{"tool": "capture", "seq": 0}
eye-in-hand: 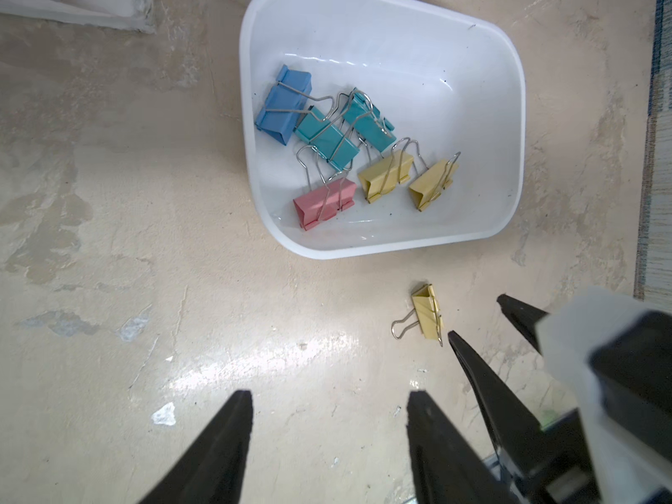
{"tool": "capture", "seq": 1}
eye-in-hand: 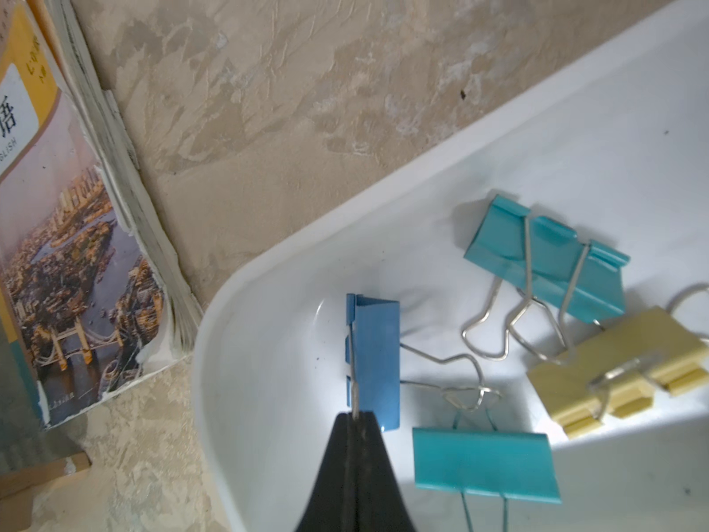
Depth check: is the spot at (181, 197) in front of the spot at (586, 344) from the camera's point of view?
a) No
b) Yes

a

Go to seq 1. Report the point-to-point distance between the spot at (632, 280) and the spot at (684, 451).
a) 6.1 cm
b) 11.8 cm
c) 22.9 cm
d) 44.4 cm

a

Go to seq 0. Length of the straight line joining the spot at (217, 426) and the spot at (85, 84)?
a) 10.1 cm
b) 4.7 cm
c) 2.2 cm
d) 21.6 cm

d

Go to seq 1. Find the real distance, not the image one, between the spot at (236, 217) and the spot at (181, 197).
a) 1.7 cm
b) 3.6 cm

b

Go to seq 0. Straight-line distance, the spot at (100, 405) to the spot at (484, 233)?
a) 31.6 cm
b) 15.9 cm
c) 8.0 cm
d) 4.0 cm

a

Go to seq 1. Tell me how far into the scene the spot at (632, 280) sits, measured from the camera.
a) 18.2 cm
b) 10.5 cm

b

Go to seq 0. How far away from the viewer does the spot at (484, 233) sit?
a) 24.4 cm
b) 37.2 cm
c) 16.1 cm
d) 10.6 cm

a

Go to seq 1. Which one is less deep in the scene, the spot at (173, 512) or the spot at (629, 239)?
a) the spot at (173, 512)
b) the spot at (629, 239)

b

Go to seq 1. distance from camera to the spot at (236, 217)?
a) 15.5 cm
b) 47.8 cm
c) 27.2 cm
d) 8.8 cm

a

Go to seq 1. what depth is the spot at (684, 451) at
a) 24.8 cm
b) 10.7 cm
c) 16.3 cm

b

